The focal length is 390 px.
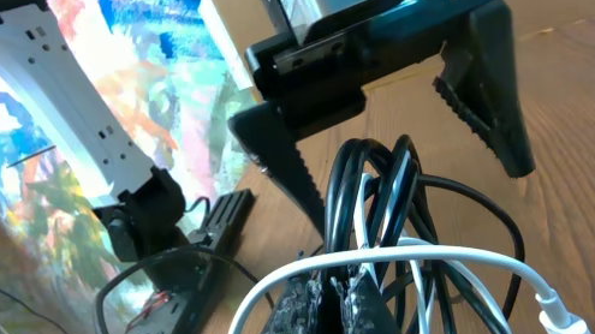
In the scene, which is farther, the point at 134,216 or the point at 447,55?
the point at 134,216

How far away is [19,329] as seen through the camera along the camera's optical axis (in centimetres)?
160.2

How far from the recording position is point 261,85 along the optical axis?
0.591 feet

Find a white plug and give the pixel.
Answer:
(566, 332)

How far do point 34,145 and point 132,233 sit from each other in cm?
100.7

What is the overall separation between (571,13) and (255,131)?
2.846ft

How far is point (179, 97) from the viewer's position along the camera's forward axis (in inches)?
40.77

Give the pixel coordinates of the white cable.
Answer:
[446,254]

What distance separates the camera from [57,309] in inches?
62.81

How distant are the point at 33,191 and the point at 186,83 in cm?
70.9

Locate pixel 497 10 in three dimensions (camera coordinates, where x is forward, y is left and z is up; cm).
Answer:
(16.6, -8.9, 7.0)

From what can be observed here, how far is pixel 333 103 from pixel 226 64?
2.659 feet

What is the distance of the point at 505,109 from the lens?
17.5cm

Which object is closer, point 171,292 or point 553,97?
point 171,292

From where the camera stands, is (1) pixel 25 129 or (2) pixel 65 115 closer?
(2) pixel 65 115

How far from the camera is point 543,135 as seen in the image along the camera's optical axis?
0.48 meters

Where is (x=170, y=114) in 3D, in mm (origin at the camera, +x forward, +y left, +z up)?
(1067, 340, 141)

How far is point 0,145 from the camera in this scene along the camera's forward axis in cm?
123.8

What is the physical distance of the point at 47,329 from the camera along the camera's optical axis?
1.60 m
